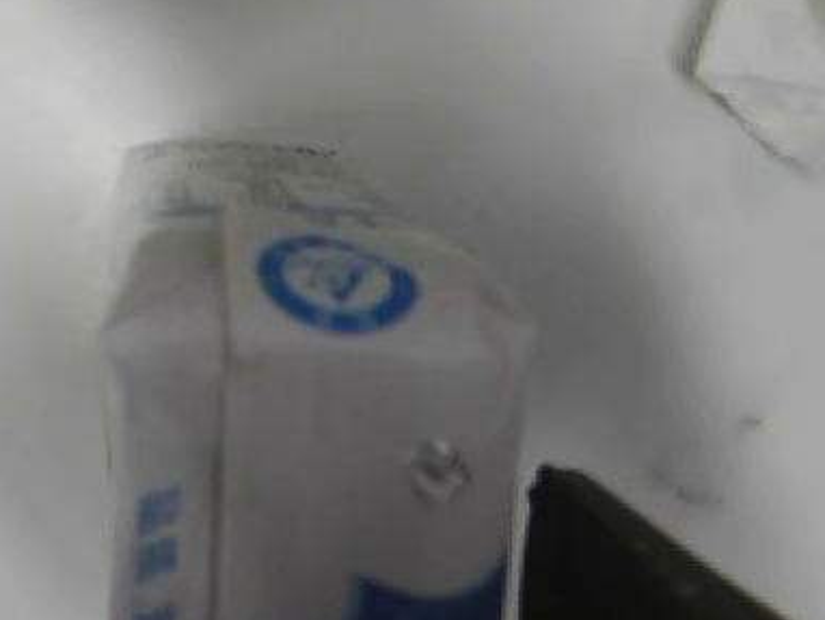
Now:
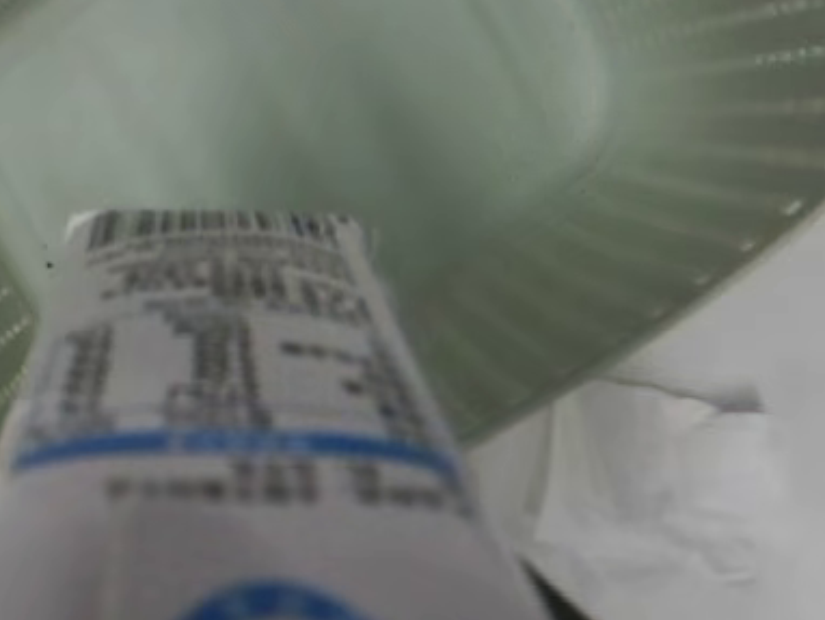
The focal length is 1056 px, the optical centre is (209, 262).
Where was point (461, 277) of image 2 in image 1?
out of view
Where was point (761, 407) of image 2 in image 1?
out of view
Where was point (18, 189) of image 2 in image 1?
out of view
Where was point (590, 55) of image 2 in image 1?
out of view
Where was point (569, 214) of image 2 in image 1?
out of view
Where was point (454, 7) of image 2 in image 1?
out of view
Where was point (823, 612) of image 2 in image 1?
out of view
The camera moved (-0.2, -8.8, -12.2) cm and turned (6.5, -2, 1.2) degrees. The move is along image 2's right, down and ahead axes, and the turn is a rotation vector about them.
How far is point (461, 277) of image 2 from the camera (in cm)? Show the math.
In image 1: out of view, so can't triangulate
Depth ~ 29.5 cm
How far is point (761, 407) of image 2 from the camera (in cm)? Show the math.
In image 1: out of view, so can't triangulate
Depth ~ 30.9 cm
